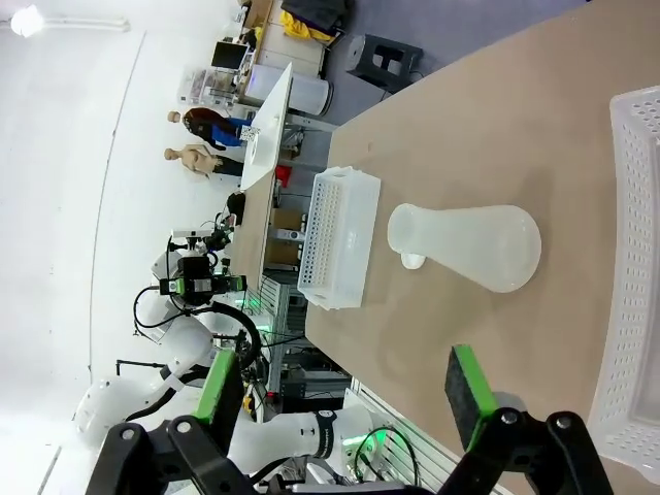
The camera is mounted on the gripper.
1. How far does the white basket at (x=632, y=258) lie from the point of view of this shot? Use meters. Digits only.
0.226
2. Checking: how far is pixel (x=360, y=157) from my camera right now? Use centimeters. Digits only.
85.2
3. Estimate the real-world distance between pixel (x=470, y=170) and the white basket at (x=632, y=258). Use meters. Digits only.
0.306
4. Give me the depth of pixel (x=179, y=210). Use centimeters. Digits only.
447.5
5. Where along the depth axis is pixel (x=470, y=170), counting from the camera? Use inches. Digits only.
19.9
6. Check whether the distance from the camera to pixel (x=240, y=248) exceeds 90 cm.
Yes.
